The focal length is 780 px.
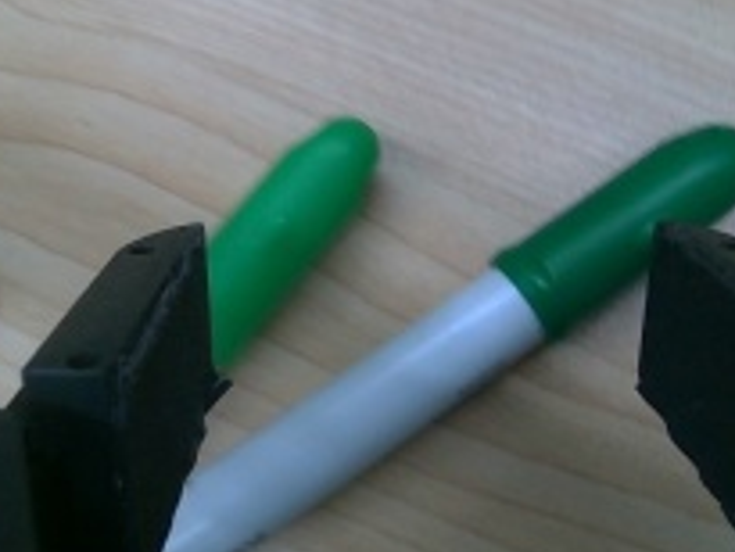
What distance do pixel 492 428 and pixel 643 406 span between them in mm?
25

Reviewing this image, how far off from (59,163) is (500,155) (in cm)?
8.4

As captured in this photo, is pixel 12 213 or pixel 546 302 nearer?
pixel 546 302

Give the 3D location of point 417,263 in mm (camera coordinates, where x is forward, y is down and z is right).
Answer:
(139, -2, 9)

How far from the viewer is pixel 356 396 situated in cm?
12.3

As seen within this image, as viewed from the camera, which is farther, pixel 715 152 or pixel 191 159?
pixel 191 159

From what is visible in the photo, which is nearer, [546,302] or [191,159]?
[546,302]

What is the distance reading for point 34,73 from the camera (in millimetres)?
152

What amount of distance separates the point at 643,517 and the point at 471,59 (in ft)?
0.281

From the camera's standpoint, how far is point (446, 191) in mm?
141

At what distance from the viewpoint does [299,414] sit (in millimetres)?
124

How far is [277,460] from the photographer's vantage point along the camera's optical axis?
0.122 meters

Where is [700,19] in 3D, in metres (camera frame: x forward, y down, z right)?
(0.144, -0.049, 0.063)

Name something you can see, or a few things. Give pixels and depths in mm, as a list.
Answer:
- lighter green marker (295, 224): 128 mm
- dark green cap (629, 234): 124 mm

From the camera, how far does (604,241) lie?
0.124m

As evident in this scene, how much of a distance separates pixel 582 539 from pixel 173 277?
0.083 metres

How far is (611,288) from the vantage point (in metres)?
0.126

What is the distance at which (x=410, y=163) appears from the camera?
0.143 m
